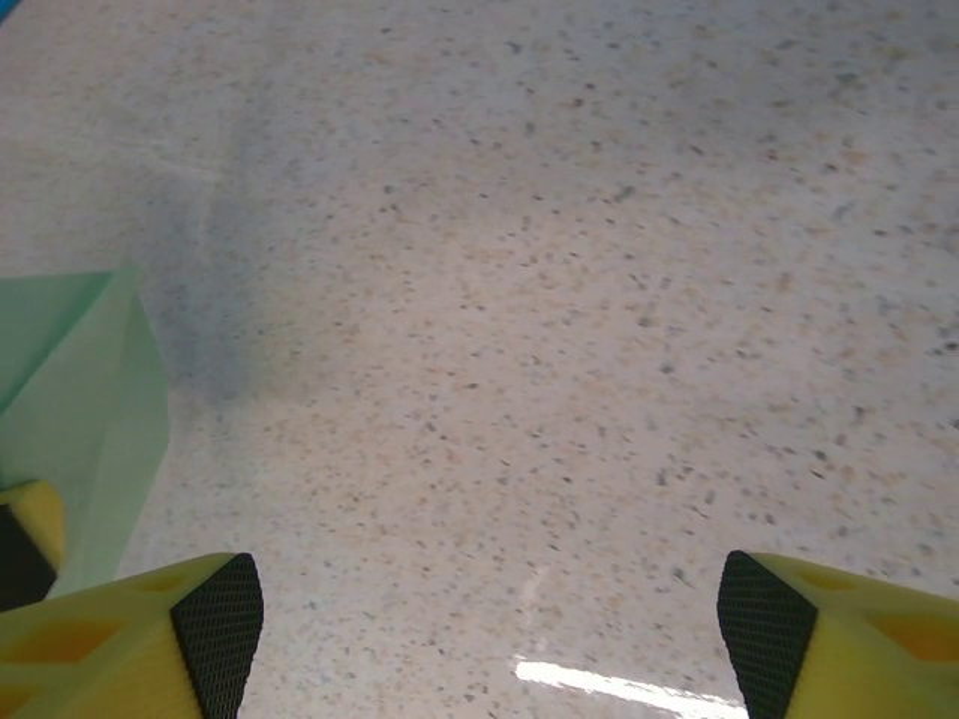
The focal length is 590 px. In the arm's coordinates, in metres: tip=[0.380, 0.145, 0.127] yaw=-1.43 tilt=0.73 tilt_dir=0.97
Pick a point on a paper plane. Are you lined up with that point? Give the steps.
Paper plane: pixel (83, 406)
Spot straight below the gripper: (687, 471)
Error right in the picture ≈ -0.245 m
Error up in the picture ≈ 0.018 m
Picture right, in the arm's axes = (cos(yaw), sin(yaw)) = (cos(-1.43), sin(-1.43)) = (0.140, -0.990)
Picture up, in the arm's axes = (-sin(yaw), cos(yaw)) = (0.990, 0.140)
Move = error right · picture right + error up · picture up = -0.245 · (0.140, -0.990) + 0.018 · (0.990, 0.140) = (-0.016, 0.245) m
Target = tip + move = (0.380, 0.145) + (-0.016, 0.245) = (0.364, 0.390) m
Length of the move = √((-0.016)² + 0.245²) = 0.246 m
Lined up (within 0.02 m)? 0.246 ≥ 0.02, so no
